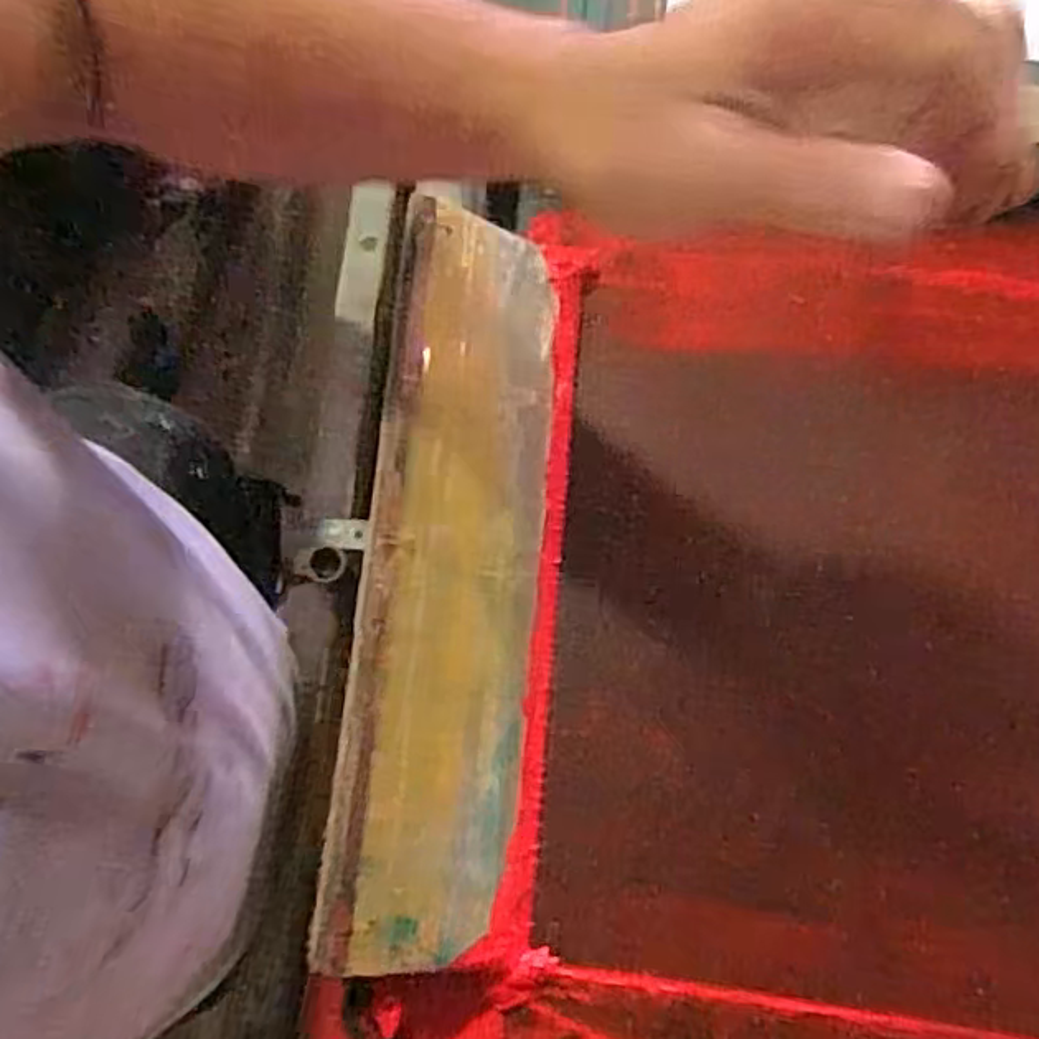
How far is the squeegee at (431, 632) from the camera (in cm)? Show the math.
Opposite edges: (497, 225), (400, 973)
Physical span ≈ 38.6 cm
Apparent span = √((497 - 400)² + (973 - 225)²) = 754 px
Focal length ≈ 940 px
Depth = focal length × physical span / apparent span = 940 × 38.6 / 754 = 48.1 cm
